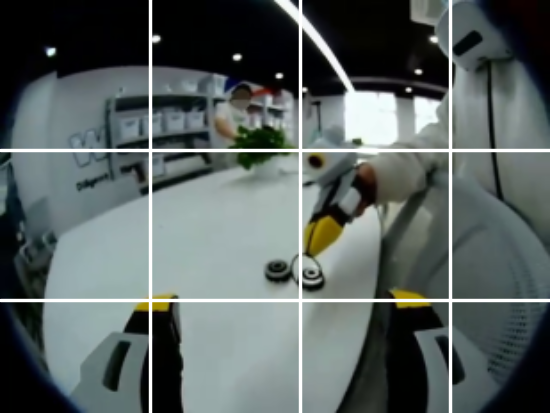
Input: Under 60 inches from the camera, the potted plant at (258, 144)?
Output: Yes.
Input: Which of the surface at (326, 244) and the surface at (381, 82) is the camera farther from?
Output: The surface at (381, 82).
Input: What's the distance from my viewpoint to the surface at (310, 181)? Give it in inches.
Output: 34.3 inches.
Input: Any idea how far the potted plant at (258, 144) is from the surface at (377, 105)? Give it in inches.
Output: 196.9 inches.
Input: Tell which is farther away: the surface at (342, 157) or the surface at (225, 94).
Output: The surface at (225, 94).
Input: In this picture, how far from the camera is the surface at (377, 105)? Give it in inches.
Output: 156.9 inches.
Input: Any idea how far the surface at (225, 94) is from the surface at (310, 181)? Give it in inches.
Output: 127.2 inches.
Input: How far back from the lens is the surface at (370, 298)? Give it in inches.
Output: 8.8 inches.
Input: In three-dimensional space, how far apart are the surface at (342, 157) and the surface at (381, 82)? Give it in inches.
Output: 216.8 inches.
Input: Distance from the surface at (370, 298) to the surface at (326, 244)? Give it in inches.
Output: 4.8 inches.
